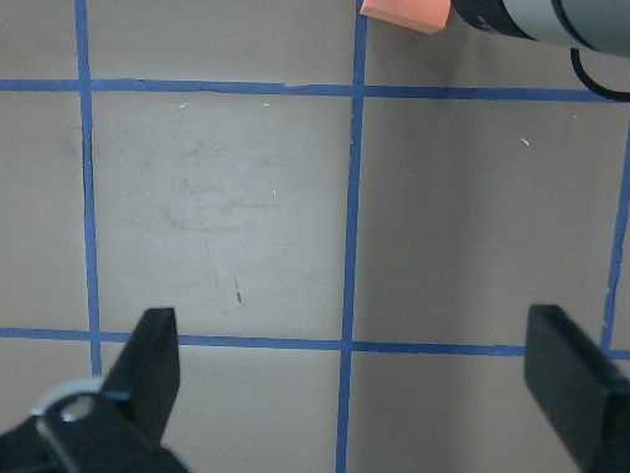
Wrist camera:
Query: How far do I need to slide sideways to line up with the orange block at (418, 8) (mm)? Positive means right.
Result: 63
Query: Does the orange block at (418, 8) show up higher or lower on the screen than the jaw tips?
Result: higher
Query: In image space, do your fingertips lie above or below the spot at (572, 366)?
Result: above
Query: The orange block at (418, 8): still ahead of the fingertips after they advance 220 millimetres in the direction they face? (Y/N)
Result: Y
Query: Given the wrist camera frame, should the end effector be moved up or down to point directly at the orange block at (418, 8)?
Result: up
